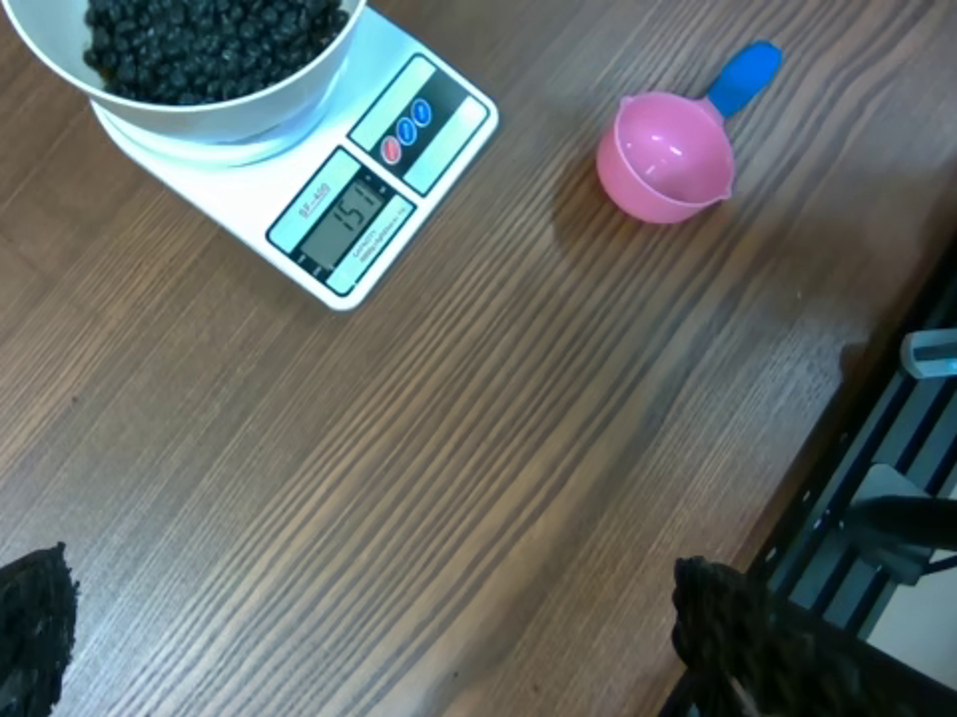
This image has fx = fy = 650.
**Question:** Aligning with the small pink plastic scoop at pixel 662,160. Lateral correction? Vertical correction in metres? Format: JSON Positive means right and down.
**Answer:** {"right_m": 0.159, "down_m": -0.012}

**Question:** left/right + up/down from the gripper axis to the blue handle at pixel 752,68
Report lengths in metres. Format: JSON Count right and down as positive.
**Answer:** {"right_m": 0.209, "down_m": -0.061}

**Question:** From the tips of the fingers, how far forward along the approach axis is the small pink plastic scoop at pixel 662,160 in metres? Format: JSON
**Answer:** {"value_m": 0.317}

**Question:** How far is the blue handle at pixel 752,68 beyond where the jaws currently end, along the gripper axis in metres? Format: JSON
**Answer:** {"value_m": 0.334}

